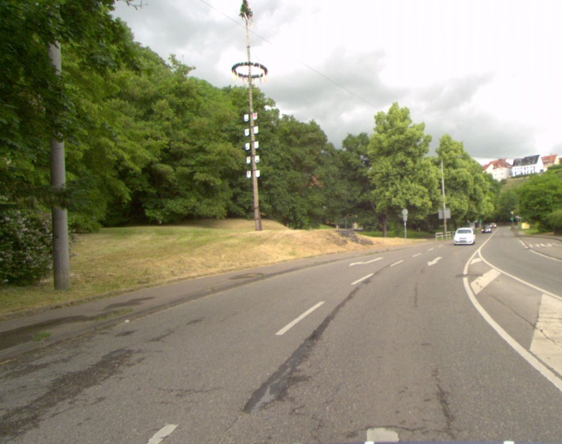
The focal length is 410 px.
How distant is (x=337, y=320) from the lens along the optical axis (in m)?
7.71

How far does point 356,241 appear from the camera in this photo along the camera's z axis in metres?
30.4

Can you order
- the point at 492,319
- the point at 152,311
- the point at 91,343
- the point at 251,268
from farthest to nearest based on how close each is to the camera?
the point at 251,268, the point at 152,311, the point at 91,343, the point at 492,319

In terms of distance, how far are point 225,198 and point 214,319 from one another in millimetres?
34659

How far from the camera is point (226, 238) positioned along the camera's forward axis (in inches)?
1109

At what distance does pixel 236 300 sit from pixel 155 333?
325cm

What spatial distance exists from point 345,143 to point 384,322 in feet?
202

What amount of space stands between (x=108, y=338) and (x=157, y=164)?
108 ft

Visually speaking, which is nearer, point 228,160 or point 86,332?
point 86,332

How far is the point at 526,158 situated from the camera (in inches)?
1305

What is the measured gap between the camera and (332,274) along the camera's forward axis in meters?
15.7

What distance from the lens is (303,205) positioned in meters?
61.0

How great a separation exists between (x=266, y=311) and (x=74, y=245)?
7.26 meters

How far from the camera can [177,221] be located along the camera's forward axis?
41.5 metres

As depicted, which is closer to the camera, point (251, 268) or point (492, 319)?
point (492, 319)

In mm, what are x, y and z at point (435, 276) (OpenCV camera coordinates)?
(5296, 1854, 13222)

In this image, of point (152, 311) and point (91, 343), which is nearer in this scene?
point (91, 343)

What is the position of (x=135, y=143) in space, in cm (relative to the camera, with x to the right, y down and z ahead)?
(-812, -460, 2705)

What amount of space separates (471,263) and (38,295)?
15.1 metres

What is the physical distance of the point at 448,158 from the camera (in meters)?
55.7

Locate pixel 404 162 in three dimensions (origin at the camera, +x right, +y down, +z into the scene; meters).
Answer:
(14.27, -6.85, 45.34)

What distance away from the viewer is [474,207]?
2457 inches

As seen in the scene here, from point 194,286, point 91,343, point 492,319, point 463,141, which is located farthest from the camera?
point 463,141
